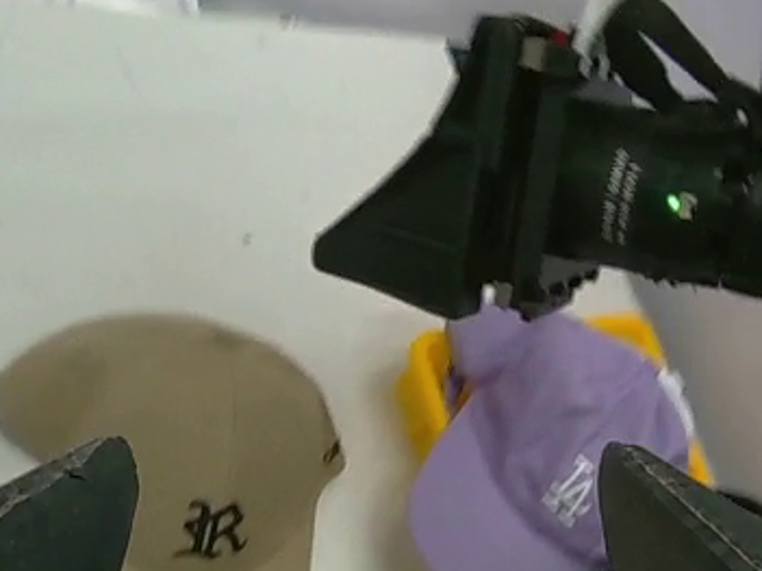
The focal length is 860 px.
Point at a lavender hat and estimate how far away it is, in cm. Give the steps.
Pixel: (504, 498)
Edges: (433, 569), (611, 339)
Span in the image = √((611 − 433)² + (569 − 339)²) = 291 px
Actual span ≈ 20.1 cm
Distance from the camera = focal length × actual span / span in the image = 860 × 20.1 / 291 = 59.4 cm
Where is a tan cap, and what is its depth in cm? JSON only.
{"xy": [224, 422], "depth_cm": 50.1}
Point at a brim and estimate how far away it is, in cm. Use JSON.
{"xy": [493, 563], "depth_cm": 56.0}
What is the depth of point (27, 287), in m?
0.57
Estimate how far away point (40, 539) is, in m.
0.11
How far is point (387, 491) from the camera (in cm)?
63.7
